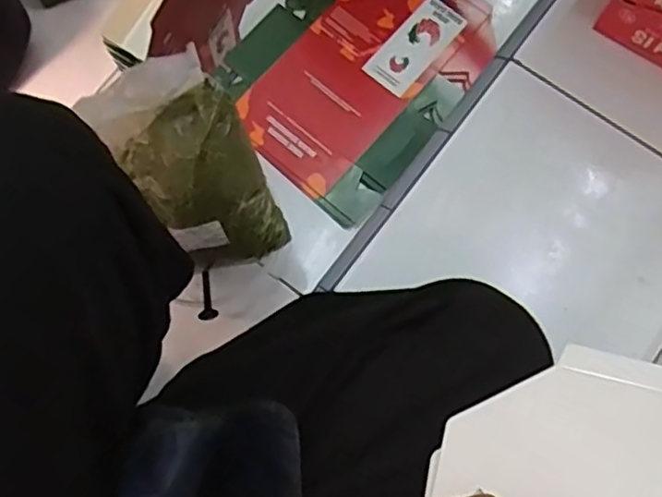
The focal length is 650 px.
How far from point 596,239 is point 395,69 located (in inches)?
14.41

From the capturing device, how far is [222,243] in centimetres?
66.6

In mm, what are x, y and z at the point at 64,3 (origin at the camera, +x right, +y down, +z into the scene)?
(-467, -429, 1136)

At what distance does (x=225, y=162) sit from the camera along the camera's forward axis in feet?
2.049

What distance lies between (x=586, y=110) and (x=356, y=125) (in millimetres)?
289

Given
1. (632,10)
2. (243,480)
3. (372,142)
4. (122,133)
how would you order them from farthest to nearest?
(372,142)
(122,133)
(632,10)
(243,480)

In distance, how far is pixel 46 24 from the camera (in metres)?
1.131

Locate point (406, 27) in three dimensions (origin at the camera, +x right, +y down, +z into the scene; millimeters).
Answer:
(100, -293, 862)

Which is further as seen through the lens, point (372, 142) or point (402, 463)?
point (372, 142)

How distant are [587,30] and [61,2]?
902 mm

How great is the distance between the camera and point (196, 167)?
0.629m

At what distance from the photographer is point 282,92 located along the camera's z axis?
0.851 m

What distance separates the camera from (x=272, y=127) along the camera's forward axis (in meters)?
0.840

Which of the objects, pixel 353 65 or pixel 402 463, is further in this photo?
pixel 353 65

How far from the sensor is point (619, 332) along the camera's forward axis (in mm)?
594

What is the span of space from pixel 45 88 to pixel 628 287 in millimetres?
1026

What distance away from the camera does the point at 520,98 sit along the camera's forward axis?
645 millimetres

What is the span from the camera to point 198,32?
37.23 inches

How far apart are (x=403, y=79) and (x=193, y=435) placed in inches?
23.29

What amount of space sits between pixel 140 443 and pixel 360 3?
666mm

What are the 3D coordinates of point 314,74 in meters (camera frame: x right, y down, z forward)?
(-0.022, -0.228, 0.852)

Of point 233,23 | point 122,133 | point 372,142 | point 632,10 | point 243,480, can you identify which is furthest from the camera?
point 233,23

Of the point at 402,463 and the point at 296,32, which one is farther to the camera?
the point at 296,32
